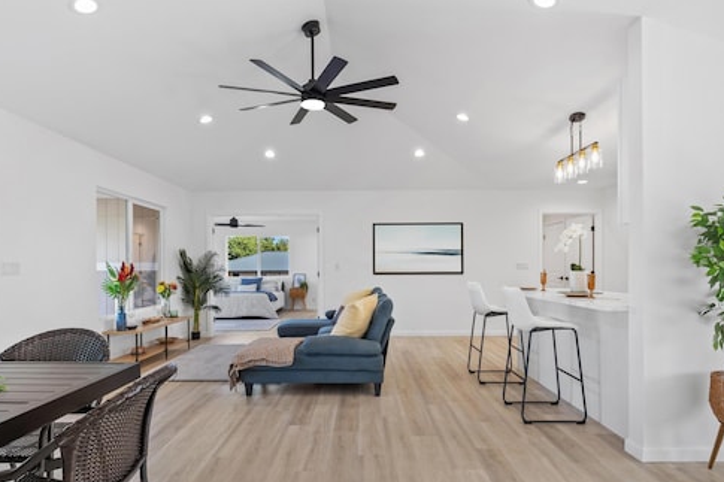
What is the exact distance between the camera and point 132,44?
11.3 ft

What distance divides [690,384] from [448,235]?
16.0 feet

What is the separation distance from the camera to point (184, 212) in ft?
23.9

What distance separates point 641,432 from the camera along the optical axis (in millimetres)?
2581

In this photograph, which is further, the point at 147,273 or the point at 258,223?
the point at 258,223

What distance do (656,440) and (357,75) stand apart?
4.06 metres

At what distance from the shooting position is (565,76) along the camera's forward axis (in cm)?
366

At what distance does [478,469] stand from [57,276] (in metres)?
4.20

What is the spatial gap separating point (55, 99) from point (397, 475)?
4072mm

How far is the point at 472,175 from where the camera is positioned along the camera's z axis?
271 inches

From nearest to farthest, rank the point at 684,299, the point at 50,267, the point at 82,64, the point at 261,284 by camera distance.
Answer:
1. the point at 684,299
2. the point at 82,64
3. the point at 50,267
4. the point at 261,284

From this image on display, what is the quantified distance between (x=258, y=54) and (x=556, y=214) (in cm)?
562

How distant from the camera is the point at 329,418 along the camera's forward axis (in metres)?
3.27

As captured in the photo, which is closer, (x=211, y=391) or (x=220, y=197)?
(x=211, y=391)

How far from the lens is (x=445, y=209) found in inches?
290

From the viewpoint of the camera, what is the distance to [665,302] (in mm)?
2608

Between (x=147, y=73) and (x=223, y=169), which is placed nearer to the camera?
(x=147, y=73)

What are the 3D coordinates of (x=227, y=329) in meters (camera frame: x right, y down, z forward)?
(-2.46, 1.63, 7.90)

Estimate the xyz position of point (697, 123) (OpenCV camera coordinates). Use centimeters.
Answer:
(203, -71, 269)

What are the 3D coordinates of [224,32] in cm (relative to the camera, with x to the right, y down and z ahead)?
(-110, -166, 358)

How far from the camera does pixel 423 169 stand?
6.80 m

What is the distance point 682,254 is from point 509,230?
15.6 ft

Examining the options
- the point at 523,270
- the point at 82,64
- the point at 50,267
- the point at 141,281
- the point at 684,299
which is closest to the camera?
the point at 684,299
